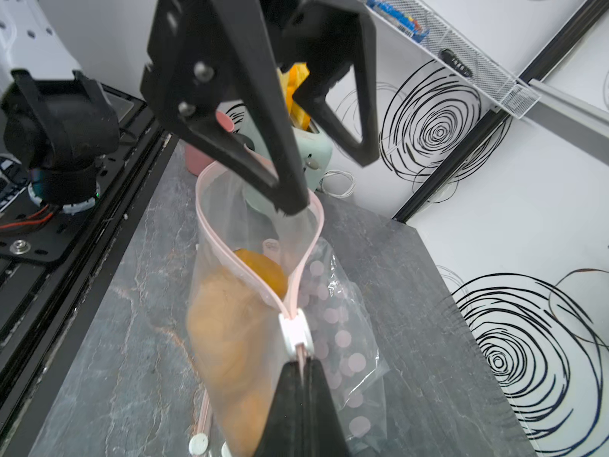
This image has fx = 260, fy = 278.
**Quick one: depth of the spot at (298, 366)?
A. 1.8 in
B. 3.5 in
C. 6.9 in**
B

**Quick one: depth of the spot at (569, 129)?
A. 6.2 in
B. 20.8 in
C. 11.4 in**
B

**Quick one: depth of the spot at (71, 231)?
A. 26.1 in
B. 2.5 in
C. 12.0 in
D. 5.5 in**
C

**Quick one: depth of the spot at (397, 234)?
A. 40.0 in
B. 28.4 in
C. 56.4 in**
B

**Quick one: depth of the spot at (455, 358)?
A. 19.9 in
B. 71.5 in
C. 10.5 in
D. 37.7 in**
A

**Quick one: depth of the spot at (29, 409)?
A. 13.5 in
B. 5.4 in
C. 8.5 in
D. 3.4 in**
C

